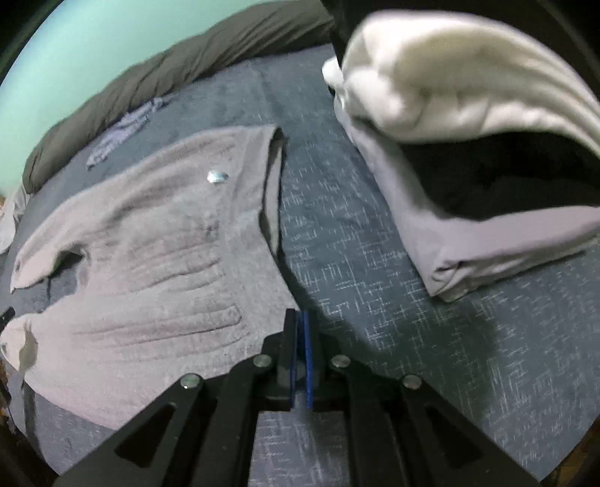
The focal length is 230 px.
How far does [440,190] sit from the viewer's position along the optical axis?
10.0 cm

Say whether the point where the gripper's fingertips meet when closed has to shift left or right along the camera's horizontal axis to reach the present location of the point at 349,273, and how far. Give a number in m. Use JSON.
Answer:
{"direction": "right", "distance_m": 0.034}

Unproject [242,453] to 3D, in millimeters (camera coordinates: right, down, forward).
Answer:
(-15, 49, 42)

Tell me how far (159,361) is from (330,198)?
8.20 inches

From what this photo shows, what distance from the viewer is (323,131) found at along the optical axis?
0.272m

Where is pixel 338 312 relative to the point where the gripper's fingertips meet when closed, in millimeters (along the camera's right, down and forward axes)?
(25, 0, 27)

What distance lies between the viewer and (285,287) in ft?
0.517

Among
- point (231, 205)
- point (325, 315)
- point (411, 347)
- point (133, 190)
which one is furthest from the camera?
point (133, 190)

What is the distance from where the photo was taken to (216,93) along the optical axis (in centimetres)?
44.9

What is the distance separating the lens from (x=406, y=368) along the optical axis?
0.414ft

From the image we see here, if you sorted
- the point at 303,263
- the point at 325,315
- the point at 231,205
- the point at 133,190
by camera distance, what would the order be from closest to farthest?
the point at 325,315, the point at 303,263, the point at 231,205, the point at 133,190

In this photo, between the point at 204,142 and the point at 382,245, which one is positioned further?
the point at 204,142

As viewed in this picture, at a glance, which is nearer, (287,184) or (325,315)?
(325,315)

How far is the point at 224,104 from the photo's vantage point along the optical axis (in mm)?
397

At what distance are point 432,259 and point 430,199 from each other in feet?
0.107

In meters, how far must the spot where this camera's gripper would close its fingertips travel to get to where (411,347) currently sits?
0.074

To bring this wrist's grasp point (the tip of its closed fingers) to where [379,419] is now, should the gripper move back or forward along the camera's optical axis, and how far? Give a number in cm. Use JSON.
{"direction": "back", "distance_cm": 7.7}

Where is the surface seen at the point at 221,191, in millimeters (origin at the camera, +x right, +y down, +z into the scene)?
(-83, -71, 225)

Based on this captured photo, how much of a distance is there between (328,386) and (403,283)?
107mm

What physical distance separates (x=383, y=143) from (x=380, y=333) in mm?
140

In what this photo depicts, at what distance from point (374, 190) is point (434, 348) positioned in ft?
0.471

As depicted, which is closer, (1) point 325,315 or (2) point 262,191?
(1) point 325,315

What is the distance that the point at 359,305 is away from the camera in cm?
15.6

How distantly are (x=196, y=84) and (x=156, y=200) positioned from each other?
1.993ft

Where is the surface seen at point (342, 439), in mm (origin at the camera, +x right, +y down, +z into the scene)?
(26, 113, 113)

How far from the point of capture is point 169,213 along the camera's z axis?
0.216 meters

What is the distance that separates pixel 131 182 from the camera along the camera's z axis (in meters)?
0.251
